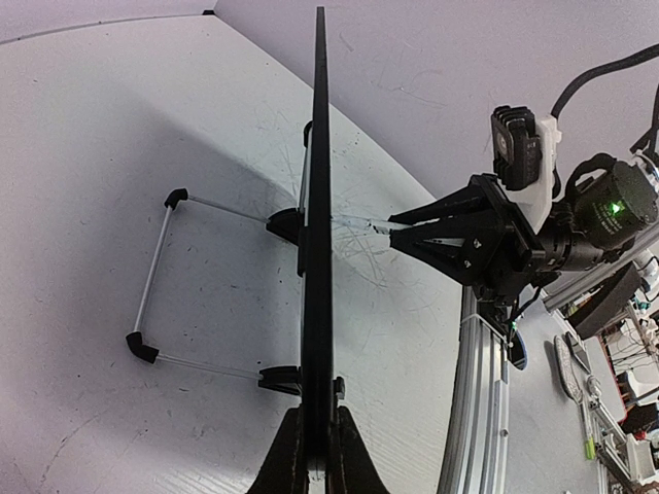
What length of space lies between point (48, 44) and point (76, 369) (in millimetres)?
408

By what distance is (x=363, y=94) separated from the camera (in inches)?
25.98

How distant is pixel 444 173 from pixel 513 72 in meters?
0.252

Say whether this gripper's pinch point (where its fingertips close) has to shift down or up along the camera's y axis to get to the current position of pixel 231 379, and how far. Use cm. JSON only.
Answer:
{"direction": "down", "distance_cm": 5.2}

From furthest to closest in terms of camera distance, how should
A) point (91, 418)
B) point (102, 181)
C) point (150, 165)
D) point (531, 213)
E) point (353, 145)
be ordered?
point (353, 145), point (150, 165), point (102, 181), point (531, 213), point (91, 418)

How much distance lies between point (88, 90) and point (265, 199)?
0.815ft

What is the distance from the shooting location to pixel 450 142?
0.648 metres

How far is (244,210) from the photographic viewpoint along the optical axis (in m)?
0.353

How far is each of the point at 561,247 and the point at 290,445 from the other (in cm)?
27.3

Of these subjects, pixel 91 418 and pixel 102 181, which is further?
pixel 102 181

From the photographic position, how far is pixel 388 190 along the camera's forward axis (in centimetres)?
57.1

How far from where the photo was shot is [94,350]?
19.3 centimetres

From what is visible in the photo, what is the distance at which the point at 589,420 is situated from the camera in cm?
56.5

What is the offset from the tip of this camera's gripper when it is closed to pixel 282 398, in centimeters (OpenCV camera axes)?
(-3.0, 7.3, 16.2)

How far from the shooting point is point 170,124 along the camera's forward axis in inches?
14.23

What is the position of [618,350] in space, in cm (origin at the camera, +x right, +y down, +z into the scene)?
(234.3, 86.5, 197.4)

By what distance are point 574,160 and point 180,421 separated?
0.755 meters

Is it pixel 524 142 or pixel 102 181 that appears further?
pixel 102 181

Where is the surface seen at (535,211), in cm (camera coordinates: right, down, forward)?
(15.6, -2.1, 22.1)

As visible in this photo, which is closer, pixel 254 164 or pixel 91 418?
pixel 91 418

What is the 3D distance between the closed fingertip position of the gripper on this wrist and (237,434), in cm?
16.3

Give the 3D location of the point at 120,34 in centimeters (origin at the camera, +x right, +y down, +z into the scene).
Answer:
(-29.9, -30.8, 40.3)

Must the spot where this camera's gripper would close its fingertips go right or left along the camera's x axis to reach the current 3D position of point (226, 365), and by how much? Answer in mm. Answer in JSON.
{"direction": "left", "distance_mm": 72}

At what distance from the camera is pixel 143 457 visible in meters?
0.172

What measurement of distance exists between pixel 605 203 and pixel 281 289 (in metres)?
0.286

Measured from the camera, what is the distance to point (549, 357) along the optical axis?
0.602 meters

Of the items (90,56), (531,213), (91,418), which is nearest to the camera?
(91,418)
